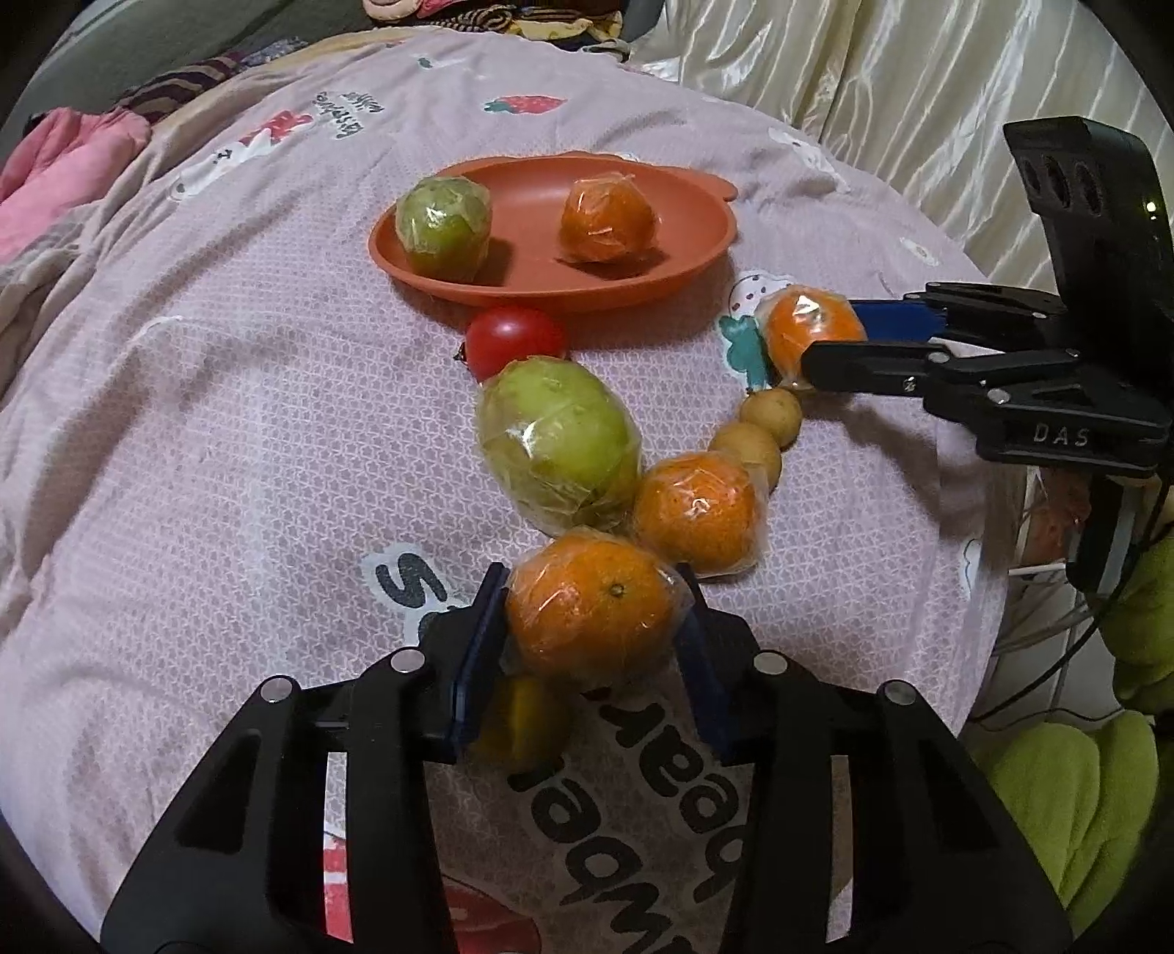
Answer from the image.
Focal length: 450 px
Q: Tell me how long the big wrapped green fruit at (x=558, y=448) is, end to end. Measure in millimetres. Just the number.
A: 54
Q: Of the two, the red tomato and the small yellow fruit at (x=525, y=723), which is closest to the camera?
A: small yellow fruit
Q: Estimate, in the real 3D scene, the distance from the wrapped orange at (x=607, y=219) to the big wrapped green fruit at (x=558, y=448). Measure in millimetres. Just the number.
A: 99
Q: What depth does the camera see the big wrapped green fruit at (x=558, y=448) at? Measure in millimetres. Just the number.
A: 108
Q: How wide do my fingers need to spread to hold the big wrapped green fruit at (x=558, y=448)? Measure in millimetres. Just the number.
A: 38
